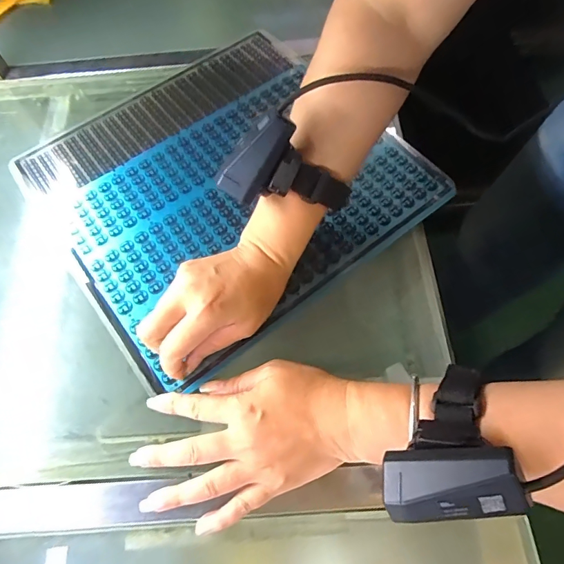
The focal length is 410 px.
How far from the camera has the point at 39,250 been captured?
1.344 ft

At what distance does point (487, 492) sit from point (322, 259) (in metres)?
0.237

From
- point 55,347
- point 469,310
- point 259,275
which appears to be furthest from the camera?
point 469,310

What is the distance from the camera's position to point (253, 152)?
0.297 metres

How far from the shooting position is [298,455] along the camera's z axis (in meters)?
0.300

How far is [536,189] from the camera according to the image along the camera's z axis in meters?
0.671

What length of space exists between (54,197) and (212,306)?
9.90 inches

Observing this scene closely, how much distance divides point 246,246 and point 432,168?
0.753 ft

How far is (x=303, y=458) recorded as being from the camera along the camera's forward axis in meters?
0.301

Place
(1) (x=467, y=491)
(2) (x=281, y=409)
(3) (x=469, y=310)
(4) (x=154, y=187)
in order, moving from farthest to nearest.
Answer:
(3) (x=469, y=310)
(4) (x=154, y=187)
(2) (x=281, y=409)
(1) (x=467, y=491)

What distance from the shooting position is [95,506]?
0.314m

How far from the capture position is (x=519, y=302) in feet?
2.812

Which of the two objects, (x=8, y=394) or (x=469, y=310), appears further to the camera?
(x=469, y=310)

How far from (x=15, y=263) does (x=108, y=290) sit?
0.340ft

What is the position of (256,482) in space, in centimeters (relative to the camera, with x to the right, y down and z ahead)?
(-1.9, 14.7, 30.1)

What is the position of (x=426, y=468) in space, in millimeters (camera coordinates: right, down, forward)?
(79, 102, 225)

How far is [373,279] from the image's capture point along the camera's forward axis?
38.8 centimetres

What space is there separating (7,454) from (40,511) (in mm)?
57

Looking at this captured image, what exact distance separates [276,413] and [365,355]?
0.108 m

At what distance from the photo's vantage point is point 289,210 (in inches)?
13.01

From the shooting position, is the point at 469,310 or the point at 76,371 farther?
the point at 469,310

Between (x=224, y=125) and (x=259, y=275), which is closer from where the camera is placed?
(x=259, y=275)

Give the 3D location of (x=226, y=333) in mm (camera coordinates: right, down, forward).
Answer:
(-45, 42, 338)
